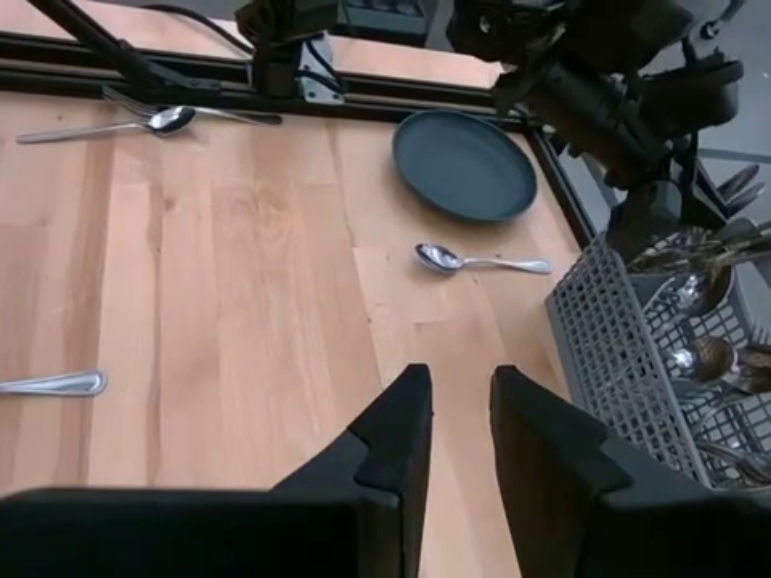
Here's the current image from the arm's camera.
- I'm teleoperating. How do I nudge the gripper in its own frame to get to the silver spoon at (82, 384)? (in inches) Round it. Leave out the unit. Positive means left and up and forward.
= [+11, -6, +10]
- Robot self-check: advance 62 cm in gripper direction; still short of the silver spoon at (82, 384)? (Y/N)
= N.
